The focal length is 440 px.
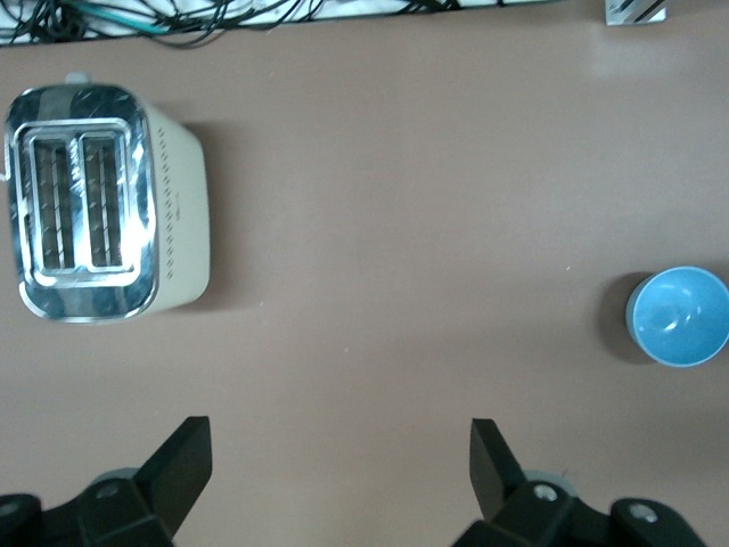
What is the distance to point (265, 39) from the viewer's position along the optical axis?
2.026ft

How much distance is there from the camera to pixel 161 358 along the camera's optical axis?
0.64 meters

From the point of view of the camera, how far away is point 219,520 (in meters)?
0.65

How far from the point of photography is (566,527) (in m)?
0.10

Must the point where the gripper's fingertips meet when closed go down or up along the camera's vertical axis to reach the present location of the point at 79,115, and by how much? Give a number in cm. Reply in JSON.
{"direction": "up", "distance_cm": 23.1}

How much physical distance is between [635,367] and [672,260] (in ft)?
0.54

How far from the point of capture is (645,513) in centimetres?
9.4

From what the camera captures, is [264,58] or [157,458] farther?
[264,58]

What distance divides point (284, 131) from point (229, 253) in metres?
0.19

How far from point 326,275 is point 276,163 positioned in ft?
0.57

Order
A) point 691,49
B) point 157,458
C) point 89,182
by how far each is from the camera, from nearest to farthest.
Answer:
point 157,458 < point 89,182 < point 691,49

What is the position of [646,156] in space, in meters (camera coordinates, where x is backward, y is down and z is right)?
(-0.622, -0.173, 0.396)

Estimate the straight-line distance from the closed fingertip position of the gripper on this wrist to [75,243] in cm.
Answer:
44.6

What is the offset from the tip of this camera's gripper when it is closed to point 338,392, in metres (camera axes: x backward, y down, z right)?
(-0.475, 0.103, -0.032)

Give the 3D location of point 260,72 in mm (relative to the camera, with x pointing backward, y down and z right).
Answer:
(-619, -291, -152)

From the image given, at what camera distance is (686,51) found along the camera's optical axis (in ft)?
2.02

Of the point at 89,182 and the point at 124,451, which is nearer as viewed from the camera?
the point at 89,182

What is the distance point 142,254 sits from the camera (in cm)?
46.4

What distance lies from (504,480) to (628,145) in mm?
653

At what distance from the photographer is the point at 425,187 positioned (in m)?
0.62

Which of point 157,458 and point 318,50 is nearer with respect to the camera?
point 157,458

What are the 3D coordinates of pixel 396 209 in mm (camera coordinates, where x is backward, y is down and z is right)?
(-626, -98, 41)

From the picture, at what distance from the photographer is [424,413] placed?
25.20 inches

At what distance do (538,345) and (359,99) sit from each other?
434 millimetres

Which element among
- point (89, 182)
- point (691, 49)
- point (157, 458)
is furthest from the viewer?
point (691, 49)

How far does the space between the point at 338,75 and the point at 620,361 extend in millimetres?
575

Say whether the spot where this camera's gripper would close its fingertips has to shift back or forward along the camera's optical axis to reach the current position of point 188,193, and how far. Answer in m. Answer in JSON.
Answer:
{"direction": "forward", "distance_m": 0.380}
